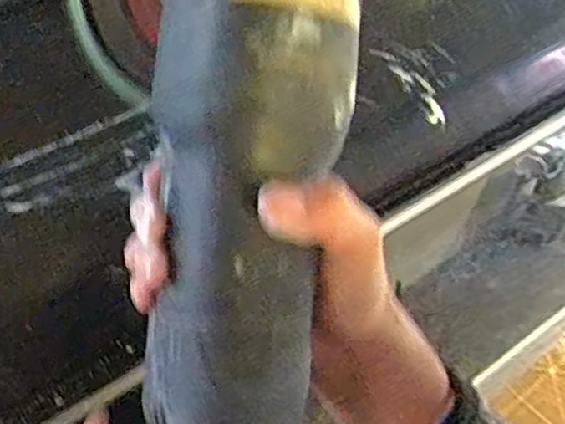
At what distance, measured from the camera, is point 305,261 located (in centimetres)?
27.0

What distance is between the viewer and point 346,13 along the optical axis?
273 mm

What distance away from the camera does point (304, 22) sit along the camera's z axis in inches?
10.05

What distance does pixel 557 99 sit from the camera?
1.09 metres

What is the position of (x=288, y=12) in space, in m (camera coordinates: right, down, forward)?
(0.000, -0.081, 0.251)

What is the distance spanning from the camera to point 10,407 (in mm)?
341

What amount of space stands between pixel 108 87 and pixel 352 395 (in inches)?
8.19

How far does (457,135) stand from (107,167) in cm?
97.5

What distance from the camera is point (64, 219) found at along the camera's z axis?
1.206 ft

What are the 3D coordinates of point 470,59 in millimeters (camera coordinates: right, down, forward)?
(277, -241, 1052)

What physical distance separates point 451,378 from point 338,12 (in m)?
0.20

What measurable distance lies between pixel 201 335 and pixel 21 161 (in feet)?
0.67

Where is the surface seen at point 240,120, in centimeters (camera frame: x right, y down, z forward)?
(-1.9, -3.7, 24.8)

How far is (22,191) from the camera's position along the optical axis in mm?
364

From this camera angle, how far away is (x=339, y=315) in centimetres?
30.2

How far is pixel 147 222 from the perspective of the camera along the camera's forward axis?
0.893 feet

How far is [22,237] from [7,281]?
0.094 ft

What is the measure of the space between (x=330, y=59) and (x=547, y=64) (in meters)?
0.86
